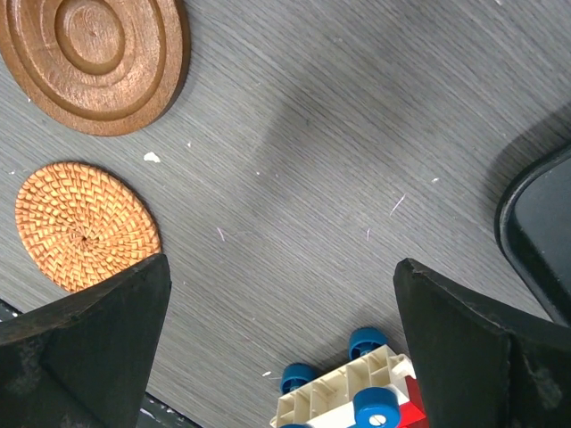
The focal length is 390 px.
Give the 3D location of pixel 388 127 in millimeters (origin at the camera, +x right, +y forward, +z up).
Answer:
(57, 212, 47)

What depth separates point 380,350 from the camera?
25.4 centimetres

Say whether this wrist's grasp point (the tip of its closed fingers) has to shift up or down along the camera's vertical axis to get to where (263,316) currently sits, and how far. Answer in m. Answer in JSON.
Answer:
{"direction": "down", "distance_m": 0.054}

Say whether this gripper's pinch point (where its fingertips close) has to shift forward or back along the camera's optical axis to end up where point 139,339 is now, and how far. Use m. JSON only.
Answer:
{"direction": "back", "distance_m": 0.029}

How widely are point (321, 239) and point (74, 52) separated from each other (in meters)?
0.180

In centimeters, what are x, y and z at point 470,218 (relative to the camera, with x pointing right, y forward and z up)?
(10.9, 22.5, -0.2)

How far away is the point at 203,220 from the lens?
254mm

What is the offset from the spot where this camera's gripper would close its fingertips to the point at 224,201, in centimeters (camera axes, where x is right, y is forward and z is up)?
(-3.7, 9.7, 2.8)

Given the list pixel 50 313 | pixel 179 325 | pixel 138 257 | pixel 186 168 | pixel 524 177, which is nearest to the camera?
pixel 50 313

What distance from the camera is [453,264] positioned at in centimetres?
23.9

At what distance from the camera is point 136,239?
262mm

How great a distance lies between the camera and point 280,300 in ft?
0.889

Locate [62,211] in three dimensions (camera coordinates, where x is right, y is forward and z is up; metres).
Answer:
(-0.151, 0.263, 0.001)

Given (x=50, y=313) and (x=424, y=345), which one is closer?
(x=50, y=313)

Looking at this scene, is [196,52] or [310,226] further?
[310,226]

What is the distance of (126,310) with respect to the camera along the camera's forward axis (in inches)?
4.33

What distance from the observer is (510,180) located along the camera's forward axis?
0.213 metres

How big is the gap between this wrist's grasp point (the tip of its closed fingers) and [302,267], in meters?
0.110

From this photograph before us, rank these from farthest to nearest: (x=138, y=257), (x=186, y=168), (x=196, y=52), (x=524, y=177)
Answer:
1. (x=138, y=257)
2. (x=186, y=168)
3. (x=196, y=52)
4. (x=524, y=177)

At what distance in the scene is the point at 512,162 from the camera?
209 millimetres

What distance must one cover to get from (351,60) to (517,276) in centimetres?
16.5

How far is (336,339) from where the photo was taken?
0.910ft

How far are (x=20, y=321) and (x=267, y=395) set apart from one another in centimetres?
26.2

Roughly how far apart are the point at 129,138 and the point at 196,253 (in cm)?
8.6

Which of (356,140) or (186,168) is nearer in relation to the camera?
(356,140)

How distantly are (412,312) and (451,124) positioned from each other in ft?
0.397

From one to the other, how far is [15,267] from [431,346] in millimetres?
313
